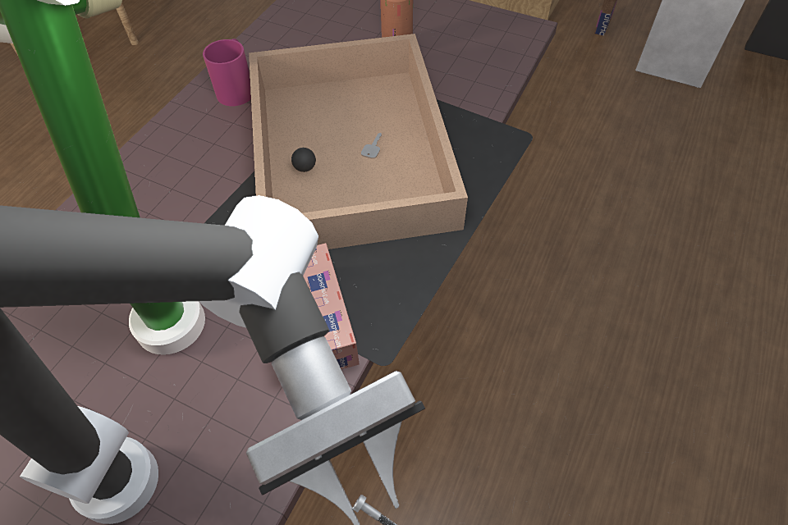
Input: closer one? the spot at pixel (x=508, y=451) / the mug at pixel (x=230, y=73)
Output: the mug at pixel (x=230, y=73)
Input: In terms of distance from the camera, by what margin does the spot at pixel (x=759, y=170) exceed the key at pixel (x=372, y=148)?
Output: about 34.9 inches
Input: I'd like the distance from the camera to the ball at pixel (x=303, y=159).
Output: about 37.4 inches
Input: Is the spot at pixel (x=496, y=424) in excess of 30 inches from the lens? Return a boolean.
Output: true
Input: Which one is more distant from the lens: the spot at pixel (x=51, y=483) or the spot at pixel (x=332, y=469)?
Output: the spot at pixel (x=51, y=483)
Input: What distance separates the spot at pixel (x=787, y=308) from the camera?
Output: about 63.0 inches
